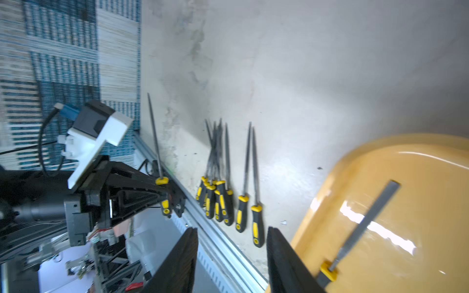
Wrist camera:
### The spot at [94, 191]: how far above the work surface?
7 inches

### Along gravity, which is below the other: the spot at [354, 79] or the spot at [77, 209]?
the spot at [354, 79]

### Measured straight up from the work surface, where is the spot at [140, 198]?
6 inches

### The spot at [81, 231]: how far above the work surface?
8 inches

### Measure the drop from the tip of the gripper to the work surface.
6 inches

